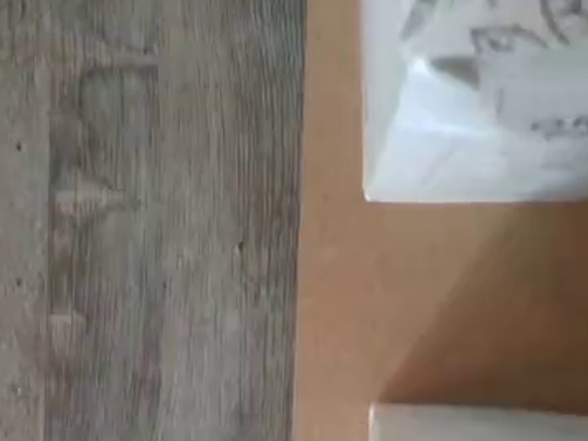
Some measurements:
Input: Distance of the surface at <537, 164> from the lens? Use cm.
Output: Somewhere near 18 cm.
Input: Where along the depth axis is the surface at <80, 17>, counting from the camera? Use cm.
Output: 37 cm, roughly.
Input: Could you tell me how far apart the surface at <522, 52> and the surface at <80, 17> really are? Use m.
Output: Roughly 0.29 m.
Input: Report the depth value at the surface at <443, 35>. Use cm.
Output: 11 cm from the camera.
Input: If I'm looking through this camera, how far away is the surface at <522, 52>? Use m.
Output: I'd say 0.11 m.
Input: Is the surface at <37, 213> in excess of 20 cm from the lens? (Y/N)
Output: Y
